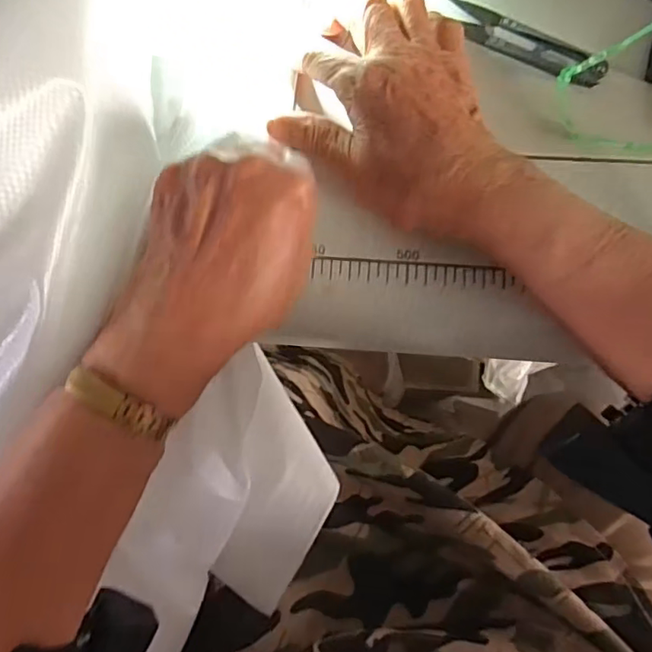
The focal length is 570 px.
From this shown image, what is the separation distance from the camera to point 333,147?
296mm

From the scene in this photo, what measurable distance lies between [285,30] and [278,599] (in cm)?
37.9

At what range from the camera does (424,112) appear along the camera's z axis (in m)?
0.28

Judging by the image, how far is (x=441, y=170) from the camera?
271 mm

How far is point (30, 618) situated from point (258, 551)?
217 mm

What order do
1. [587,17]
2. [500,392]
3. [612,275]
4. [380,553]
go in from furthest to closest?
[500,392] → [380,553] → [587,17] → [612,275]

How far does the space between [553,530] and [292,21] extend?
0.43 metres

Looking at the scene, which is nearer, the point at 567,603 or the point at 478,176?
the point at 478,176

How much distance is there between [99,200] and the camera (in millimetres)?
257

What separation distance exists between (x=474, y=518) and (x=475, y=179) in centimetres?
26.0

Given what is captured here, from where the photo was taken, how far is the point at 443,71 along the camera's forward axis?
290 mm

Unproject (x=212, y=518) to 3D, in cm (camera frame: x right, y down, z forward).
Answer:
(-7.7, 12.9, 38.6)

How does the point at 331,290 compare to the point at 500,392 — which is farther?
the point at 500,392

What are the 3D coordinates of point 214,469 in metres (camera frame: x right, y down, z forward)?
(-0.062, 0.079, 0.316)

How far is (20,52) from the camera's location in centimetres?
21.7

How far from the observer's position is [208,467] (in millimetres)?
314

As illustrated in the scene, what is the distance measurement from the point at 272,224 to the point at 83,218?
0.09 metres

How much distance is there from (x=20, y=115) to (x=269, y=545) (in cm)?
32.2

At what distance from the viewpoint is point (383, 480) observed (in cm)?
45.6

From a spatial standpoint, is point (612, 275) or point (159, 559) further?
point (159, 559)

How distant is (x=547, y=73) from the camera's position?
0.33 meters

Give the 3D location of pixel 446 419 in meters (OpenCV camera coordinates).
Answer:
(0.179, 0.138, 0.867)

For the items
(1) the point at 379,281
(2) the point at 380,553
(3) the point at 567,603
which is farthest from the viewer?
(2) the point at 380,553
